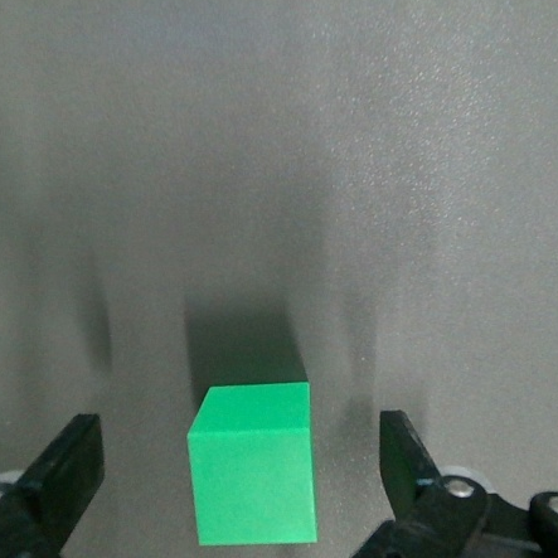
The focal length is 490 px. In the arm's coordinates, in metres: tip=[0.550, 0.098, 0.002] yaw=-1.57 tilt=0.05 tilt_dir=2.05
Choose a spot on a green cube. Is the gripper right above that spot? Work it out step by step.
Green cube: pixel (255, 464)
Going straight down, the gripper lands at: (242, 445)
Offset right in the image ≈ 0.007 m
Offset up in the image ≈ 0.010 m (as if seen from straight overhead; perspective puts the point's pixel below the landing spot)
Image right, in the arm's axes = (cos(yaw), sin(yaw)) = (cos(-1.57), sin(-1.57)) = (0.001, -1.000)
Image up, in the arm's axes = (-sin(yaw), cos(yaw)) = (1.000, 0.001)
Move = offset right × image right + offset up × image up = 0.007 × (0.001, -1.000) + 0.010 × (1.000, 0.001) = (0.010, -0.007) m
Goal = tip + move = (0.550, 0.098) + (0.010, -0.007) = (0.560, 0.091) m
Distance to move = √(0.010² + (-0.007)²) = 0.012 m
Lined up (within 0.02 m)? 0.012 < 0.02, so yes
